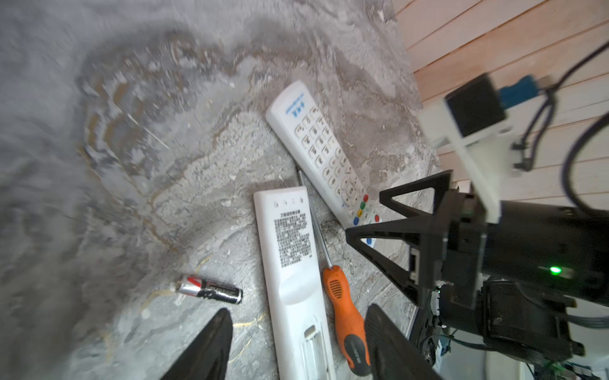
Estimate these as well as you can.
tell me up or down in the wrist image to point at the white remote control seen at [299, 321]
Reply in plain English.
Nudge it down.
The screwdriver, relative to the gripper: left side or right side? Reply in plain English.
Pretty sure it's right.
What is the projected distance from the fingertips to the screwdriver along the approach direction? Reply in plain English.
7.0cm in the pointing direction.
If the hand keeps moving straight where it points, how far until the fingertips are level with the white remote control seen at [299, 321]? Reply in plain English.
The white remote control seen at [299, 321] is 4.7cm ahead.
